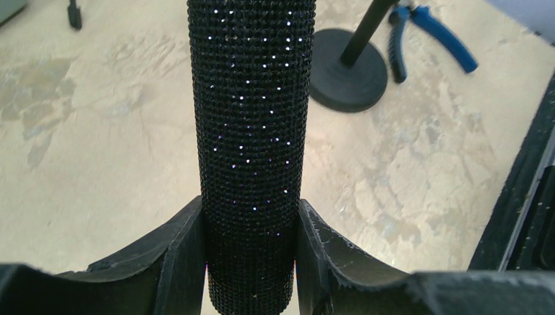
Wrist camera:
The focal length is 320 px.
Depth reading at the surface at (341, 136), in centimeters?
34.0
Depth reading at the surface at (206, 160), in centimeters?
10.4
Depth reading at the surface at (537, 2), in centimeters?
49.1
